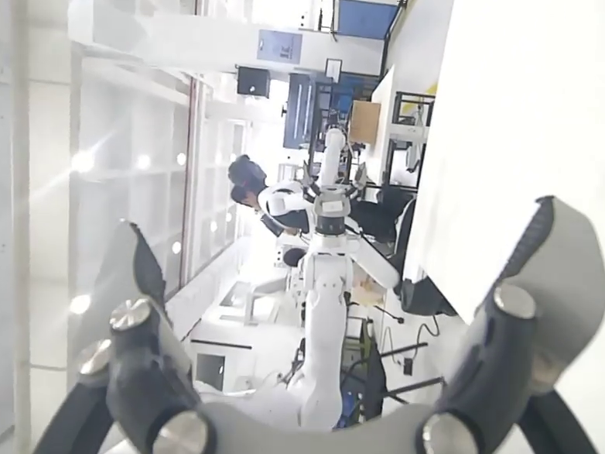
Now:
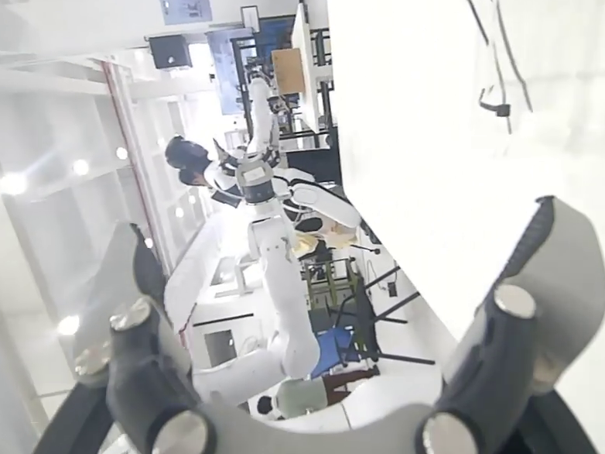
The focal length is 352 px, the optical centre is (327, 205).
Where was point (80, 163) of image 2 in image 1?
[144, 158]
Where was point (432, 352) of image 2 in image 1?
hidden
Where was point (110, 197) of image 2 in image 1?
[157, 196]
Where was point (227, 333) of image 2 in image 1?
[220, 359]
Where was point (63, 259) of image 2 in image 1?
[100, 241]
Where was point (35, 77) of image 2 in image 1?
[134, 77]
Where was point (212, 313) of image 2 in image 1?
[212, 334]
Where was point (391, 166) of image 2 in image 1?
[494, 233]
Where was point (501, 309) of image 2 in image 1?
on the gripper
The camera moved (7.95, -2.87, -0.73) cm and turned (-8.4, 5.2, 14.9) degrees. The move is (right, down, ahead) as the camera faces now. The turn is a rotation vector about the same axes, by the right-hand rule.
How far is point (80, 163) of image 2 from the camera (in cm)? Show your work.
Same point in image 1: (144, 158)
Lens distortion: too large to triangulate
Depth by eye ≈ 464.2 cm
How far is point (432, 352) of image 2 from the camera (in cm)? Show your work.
Same point in image 1: hidden, so can't triangulate
Depth by eye ≈ 240.7 cm
